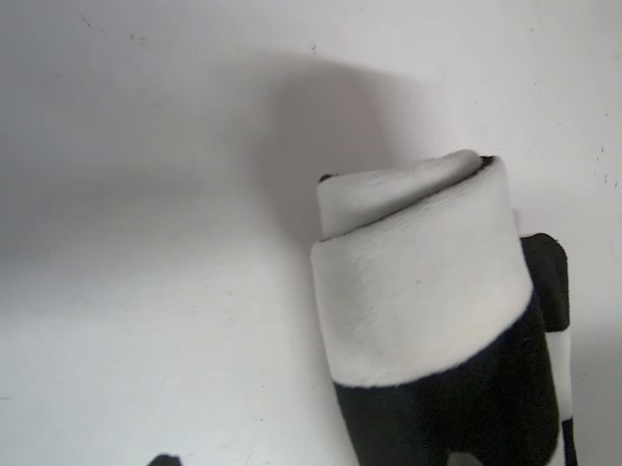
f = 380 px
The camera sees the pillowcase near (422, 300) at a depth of 13.1 cm.
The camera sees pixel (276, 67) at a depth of 20.9 cm.
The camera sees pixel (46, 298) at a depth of 15.3 cm.
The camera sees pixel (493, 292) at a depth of 13.5 cm.
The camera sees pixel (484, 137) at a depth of 27.5 cm.
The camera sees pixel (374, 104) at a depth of 23.5 cm.
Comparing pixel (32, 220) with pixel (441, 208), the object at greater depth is pixel (32, 220).
